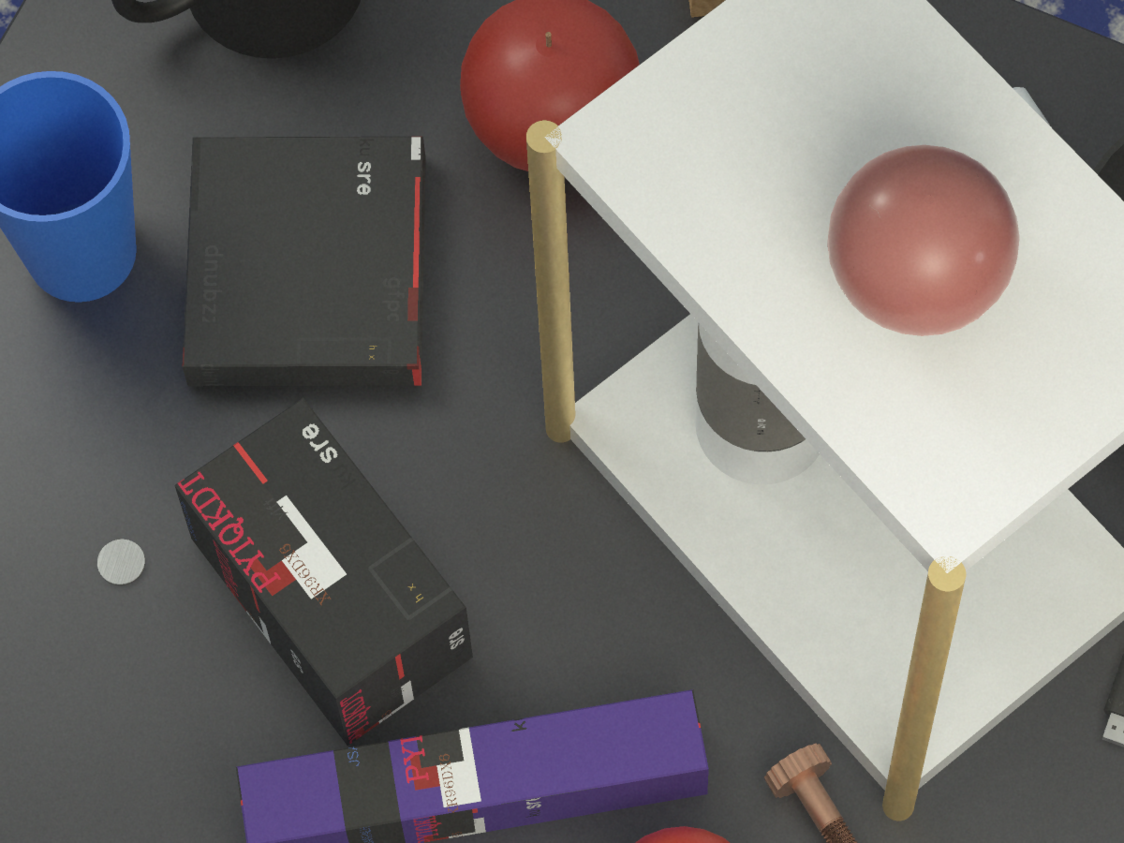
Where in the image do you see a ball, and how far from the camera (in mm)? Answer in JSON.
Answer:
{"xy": [923, 240], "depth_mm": 1393}

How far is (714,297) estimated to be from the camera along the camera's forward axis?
1460mm

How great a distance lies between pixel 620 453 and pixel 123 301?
0.245 meters

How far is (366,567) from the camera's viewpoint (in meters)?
1.669

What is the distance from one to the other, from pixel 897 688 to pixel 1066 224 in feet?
0.992

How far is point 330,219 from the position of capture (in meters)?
1.780

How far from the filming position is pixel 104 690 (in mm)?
1723

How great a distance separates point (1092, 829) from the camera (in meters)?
1.690

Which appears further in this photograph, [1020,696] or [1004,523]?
[1020,696]

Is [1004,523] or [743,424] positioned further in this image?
[743,424]

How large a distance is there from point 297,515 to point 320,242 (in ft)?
0.515

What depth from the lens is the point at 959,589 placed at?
55.81 inches

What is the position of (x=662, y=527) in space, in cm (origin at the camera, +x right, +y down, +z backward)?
(4.5, 4.7, -172.8)

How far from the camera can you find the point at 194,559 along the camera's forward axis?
1745 millimetres

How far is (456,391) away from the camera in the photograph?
1.773 meters

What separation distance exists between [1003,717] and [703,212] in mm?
343

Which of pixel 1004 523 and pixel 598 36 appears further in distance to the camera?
pixel 598 36

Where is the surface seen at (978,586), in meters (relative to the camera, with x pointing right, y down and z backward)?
(0.184, 0.073, -1.715)
